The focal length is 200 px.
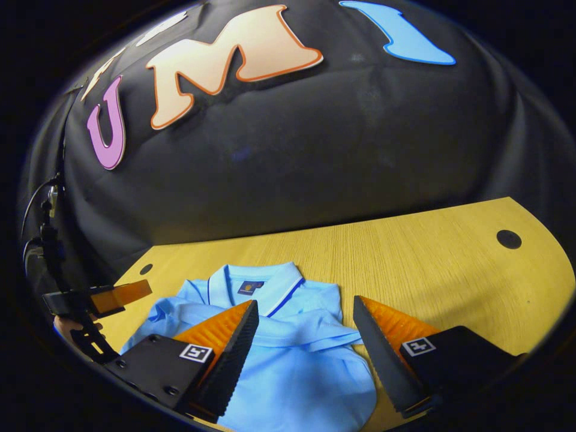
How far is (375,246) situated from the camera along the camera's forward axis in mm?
261

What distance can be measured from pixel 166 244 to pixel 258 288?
403 mm

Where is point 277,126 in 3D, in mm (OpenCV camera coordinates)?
(-19, -158, 272)

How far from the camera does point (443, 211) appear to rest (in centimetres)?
27.0

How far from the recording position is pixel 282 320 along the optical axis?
0.194 m

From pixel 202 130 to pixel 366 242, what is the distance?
1.151ft

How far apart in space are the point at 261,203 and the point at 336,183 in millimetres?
140

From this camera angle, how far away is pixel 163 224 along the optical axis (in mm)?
431

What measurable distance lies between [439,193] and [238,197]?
1.250 ft

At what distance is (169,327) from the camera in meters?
0.202

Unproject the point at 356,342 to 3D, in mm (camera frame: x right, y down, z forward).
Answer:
(63, 139, 140)

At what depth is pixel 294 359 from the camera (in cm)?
13.9

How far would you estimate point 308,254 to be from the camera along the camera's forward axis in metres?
0.295

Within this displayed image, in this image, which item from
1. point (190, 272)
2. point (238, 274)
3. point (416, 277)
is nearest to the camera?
point (416, 277)

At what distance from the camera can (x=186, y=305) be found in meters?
0.240

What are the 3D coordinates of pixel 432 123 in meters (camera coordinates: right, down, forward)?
(0.234, -0.179, 0.218)

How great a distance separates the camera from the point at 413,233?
0.830ft

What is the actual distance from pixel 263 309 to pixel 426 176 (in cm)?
35.3

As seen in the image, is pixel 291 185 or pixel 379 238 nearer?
pixel 379 238

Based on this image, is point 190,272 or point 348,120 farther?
point 190,272

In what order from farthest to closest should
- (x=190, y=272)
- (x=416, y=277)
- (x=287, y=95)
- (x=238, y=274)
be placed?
1. (x=190, y=272)
2. (x=238, y=274)
3. (x=287, y=95)
4. (x=416, y=277)

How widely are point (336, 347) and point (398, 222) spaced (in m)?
0.246

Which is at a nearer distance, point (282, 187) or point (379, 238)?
point (379, 238)
